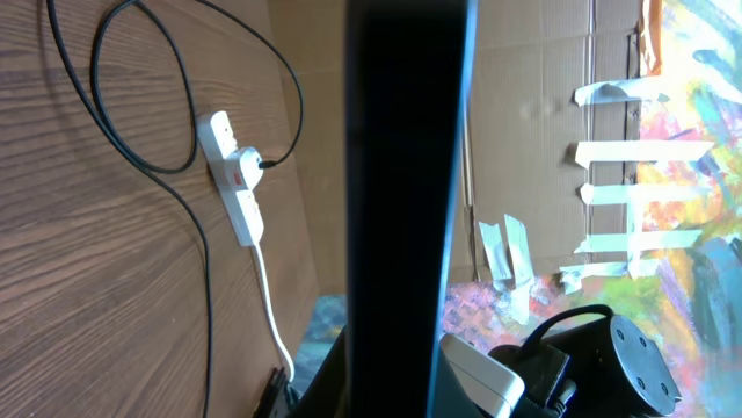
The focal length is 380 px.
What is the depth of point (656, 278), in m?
1.045
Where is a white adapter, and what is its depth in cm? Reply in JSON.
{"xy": [233, 161], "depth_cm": 50.7}
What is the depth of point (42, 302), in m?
0.260
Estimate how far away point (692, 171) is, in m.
0.958
